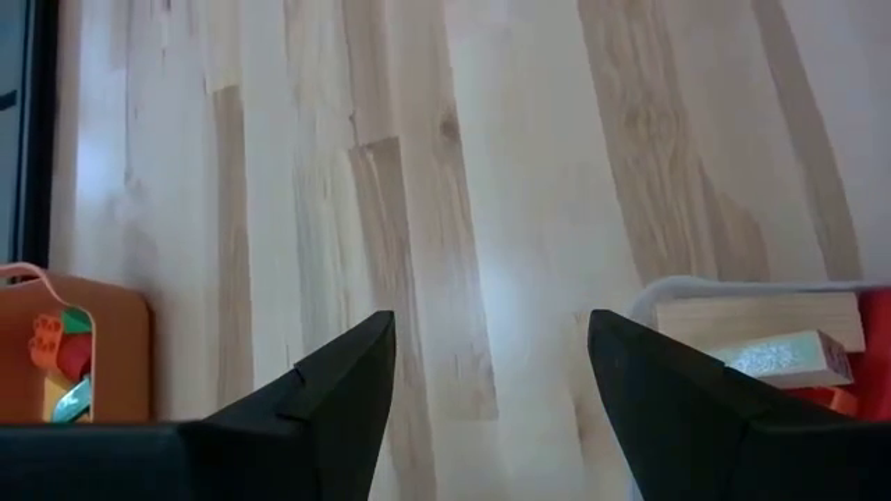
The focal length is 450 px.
### Using the orange bin at column 116, row 306 as the baseline, is the long tan wooden-looking rectangular block at column 713, row 322 farther from the camera or closer to it?
closer

### is the orange bin at column 116, row 306 right of the gripper?
no

### Is the long tan wooden-looking rectangular block at column 713, row 322 positioned left of the gripper?
no

